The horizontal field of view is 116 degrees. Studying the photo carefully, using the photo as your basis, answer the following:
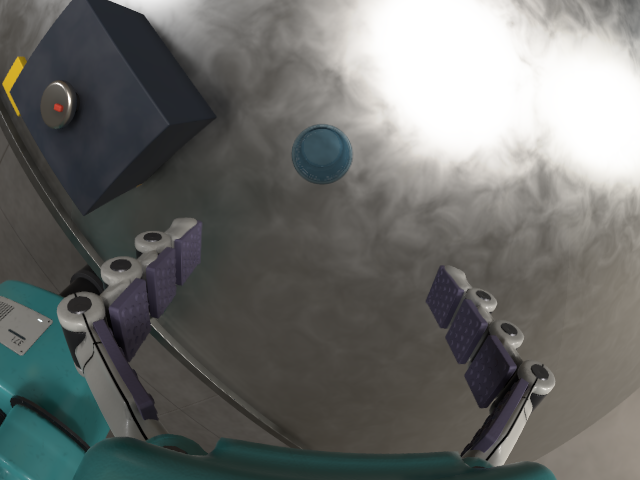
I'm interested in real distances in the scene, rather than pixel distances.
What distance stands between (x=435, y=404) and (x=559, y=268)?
0.36 m

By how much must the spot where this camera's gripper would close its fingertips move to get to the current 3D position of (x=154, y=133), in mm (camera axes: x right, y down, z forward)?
(-137, -100, 79)

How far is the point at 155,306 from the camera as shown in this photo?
0.335ft

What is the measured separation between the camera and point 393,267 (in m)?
0.43

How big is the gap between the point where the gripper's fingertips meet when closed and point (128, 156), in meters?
0.21

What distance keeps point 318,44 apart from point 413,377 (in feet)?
1.77

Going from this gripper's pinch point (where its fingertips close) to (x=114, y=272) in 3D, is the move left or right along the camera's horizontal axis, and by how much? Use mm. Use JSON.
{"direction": "left", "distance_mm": 67}

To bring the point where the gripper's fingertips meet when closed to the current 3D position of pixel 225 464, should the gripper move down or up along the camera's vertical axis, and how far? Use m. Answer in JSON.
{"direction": "down", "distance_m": 0.021}

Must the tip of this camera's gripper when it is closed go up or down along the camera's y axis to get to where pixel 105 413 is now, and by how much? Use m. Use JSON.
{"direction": "down", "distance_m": 0.028}

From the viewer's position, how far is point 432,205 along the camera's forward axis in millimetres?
389

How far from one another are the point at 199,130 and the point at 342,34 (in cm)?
20.0

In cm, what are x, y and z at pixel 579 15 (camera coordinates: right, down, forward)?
(37.7, -32.6, 26.5)

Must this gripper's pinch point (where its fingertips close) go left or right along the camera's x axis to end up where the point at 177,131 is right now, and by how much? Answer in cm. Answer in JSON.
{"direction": "left", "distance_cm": 13.4}

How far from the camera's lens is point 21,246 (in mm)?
1368

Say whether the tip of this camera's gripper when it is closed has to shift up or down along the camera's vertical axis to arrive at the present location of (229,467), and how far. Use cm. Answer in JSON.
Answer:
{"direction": "down", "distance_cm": 2.1}

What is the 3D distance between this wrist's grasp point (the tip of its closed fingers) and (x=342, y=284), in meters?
0.29

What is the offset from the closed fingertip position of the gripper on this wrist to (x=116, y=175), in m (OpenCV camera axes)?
(-0.184, -0.070, 0.092)

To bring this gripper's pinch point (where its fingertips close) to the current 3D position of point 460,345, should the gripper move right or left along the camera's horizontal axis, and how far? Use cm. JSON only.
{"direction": "right", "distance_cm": 5.8}

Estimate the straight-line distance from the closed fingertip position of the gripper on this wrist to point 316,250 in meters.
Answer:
0.27

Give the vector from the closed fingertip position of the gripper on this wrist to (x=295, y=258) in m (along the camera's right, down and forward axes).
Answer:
(-0.033, 0.013, 0.271)
